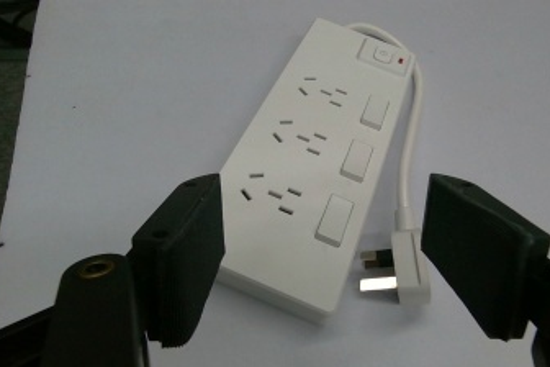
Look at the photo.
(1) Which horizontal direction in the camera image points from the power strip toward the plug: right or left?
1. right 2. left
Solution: 1
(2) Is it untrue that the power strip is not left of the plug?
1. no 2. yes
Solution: 2
